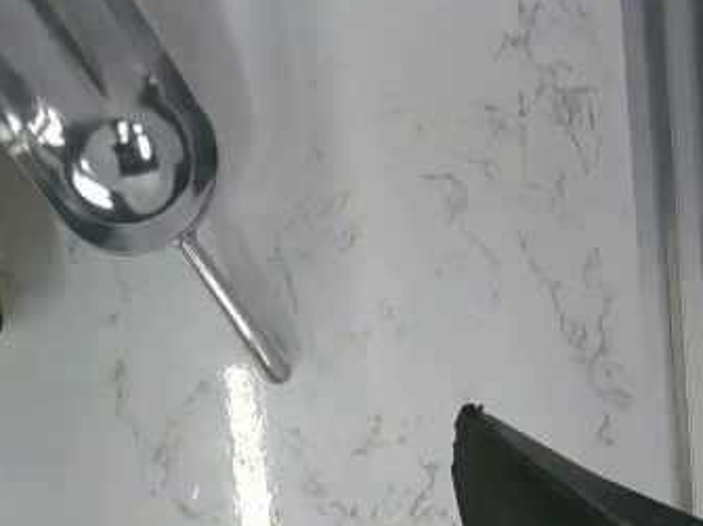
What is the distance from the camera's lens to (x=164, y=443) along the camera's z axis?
0.299 metres

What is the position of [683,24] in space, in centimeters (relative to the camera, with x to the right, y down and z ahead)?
(12.4, -9.0, 33.6)

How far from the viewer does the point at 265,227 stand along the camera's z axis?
0.988 feet

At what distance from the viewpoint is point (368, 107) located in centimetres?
30.6

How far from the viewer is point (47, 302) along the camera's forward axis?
11.27 inches

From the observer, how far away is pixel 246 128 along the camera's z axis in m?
0.297

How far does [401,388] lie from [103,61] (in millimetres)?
162

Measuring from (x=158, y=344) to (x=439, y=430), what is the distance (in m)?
0.113

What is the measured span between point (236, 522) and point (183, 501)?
2.2 centimetres

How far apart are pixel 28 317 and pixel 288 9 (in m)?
0.145

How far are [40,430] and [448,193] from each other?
0.175 m

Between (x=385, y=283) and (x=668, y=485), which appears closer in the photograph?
(x=385, y=283)

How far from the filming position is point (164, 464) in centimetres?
29.9

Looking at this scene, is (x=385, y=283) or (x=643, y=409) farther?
(x=643, y=409)

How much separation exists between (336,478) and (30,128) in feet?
0.564

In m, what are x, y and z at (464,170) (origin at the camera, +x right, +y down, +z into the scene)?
(0.041, -0.034, 0.315)

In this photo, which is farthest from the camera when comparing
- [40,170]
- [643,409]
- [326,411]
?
[643,409]

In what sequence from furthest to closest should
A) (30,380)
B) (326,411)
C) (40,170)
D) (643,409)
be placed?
(643,409)
(326,411)
(30,380)
(40,170)

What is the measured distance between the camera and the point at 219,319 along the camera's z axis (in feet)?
0.985

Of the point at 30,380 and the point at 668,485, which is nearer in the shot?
the point at 30,380

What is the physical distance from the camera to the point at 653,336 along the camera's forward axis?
13.28 inches

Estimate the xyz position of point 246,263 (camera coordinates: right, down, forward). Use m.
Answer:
(-0.039, 0.000, 0.301)

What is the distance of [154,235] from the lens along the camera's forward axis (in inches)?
10.02
